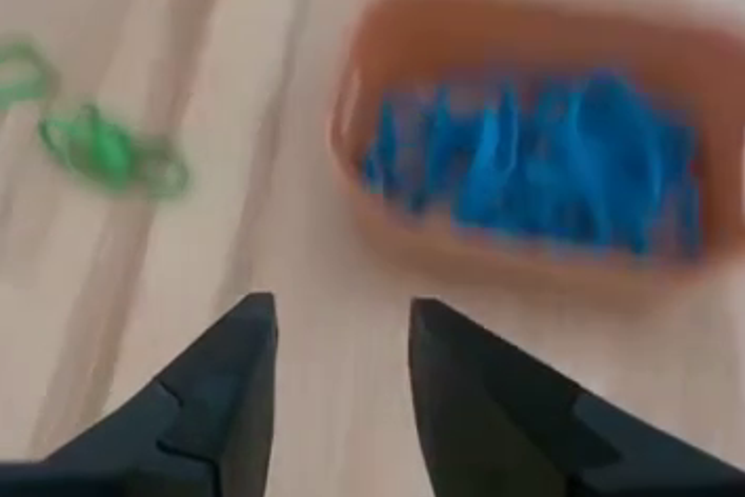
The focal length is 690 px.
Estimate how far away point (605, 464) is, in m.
0.06
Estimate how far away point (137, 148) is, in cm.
31.8
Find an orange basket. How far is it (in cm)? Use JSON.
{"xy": [438, 30], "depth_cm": 28.8}
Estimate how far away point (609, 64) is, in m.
0.28
